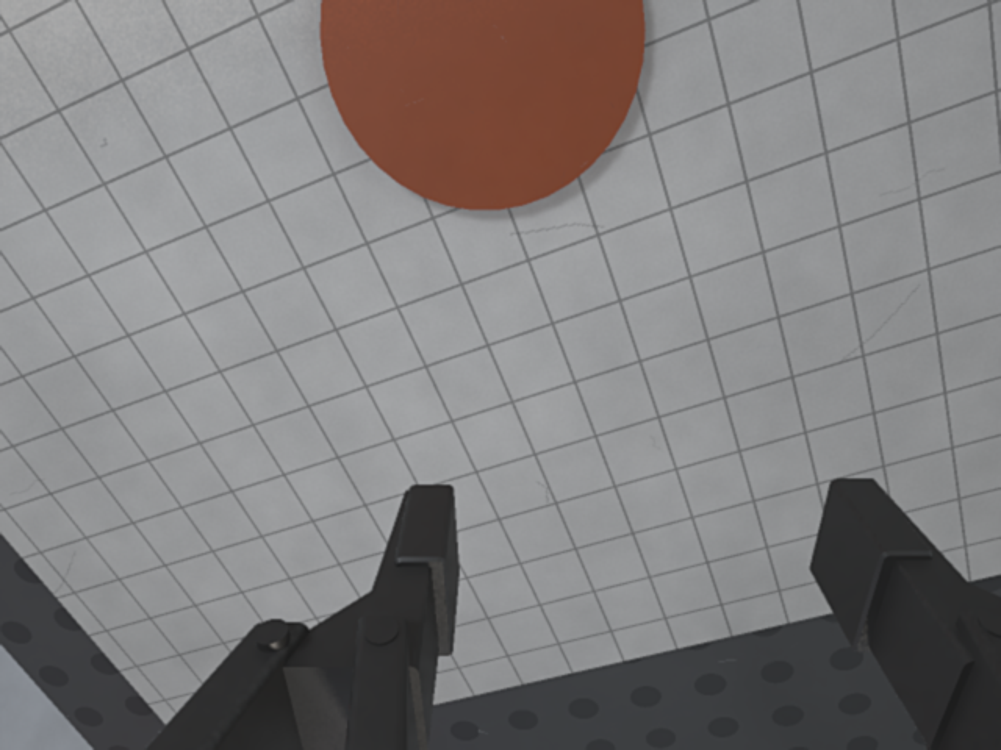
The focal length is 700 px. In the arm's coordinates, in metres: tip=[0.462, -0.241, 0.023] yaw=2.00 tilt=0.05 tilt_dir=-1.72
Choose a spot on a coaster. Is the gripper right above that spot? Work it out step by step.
Coaster: pixel (482, 91)
Spot straight below the gripper: (594, 313)
Gap right in the picture: about -0.035 m
Gap up in the picture: about 0.069 m
Picture right, in the arm's axes = (cos(yaw), sin(yaw)) = (cos(2.00), sin(2.00)) = (-0.416, 0.909)
Picture up, in the arm's axes = (-sin(yaw), cos(yaw)) = (-0.909, -0.416)
Move = gap right * picture right + gap up * picture up = -0.035 * (-0.416, 0.909) + 0.069 * (-0.909, -0.416) = (-0.048, -0.061) m
New position = tip + move = (0.462, -0.241) + (-0.048, -0.061) = (0.414, -0.302) m
Length of the move = sqrt((-0.048)^2 + (-0.061)^2) = 0.078 m
Lined up (within 0.02 m)? 0.078 >= 0.02, so no
